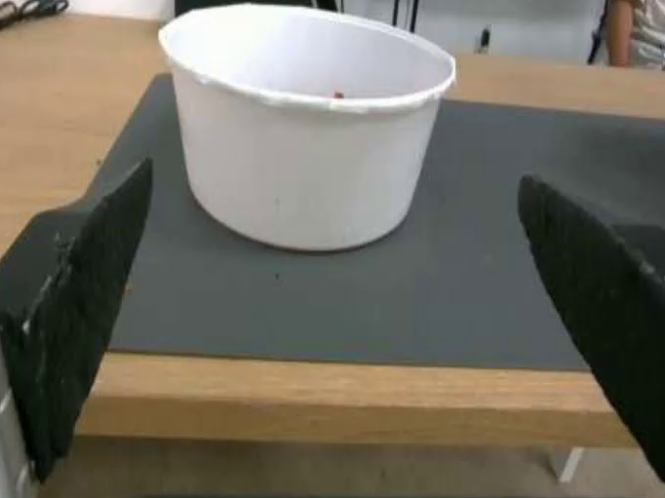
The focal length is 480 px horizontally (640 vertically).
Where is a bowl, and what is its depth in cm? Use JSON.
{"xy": [307, 129], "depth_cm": 29.8}
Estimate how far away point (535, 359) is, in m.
0.300
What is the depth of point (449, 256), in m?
0.369
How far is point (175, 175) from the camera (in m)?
0.417
